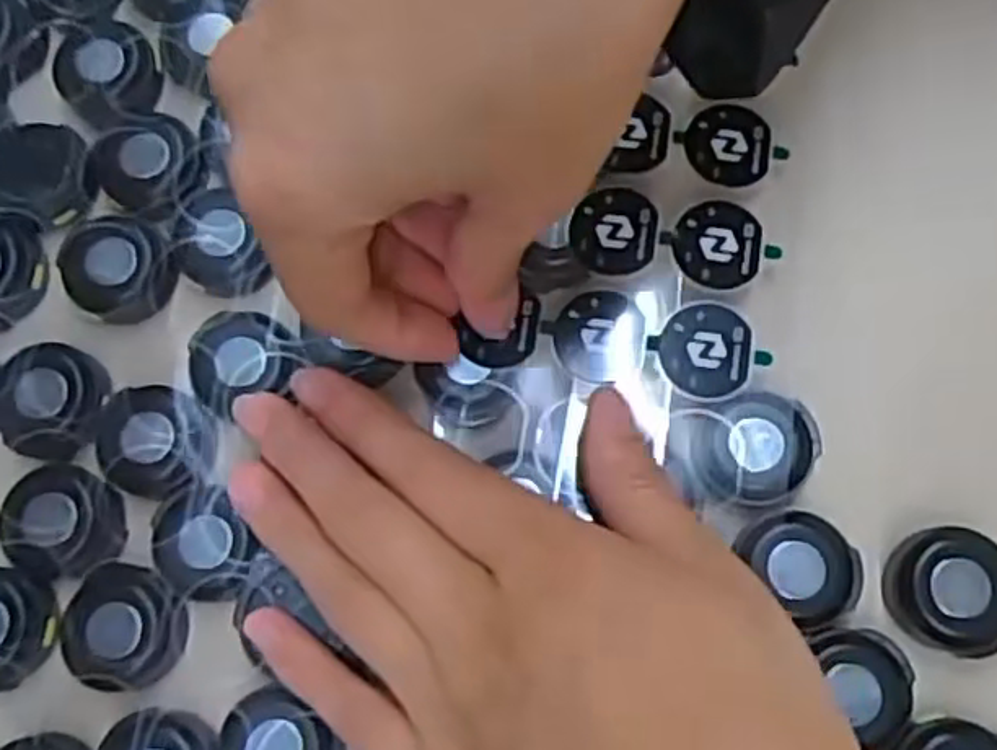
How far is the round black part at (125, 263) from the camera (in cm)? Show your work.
Endpoints: (58, 269), (178, 270)
True span ~ 3.4 cm
Span in the image = sqrt((178 - 58)**2 + (270 - 269)**2) = 120 px
Focal length ~ 990 px
Depth = focal length * true span / span in the image = 990 * 3.4 / 120 = 28.1 cm
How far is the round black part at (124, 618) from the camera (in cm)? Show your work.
Endpoints: (60, 628), (189, 628)
True span ~ 3.3 cm
Span in the image = 189 - 60 = 129 px
Depth = focal length * true span / span in the image = 990 * 3.3 / 129 = 25.3 cm
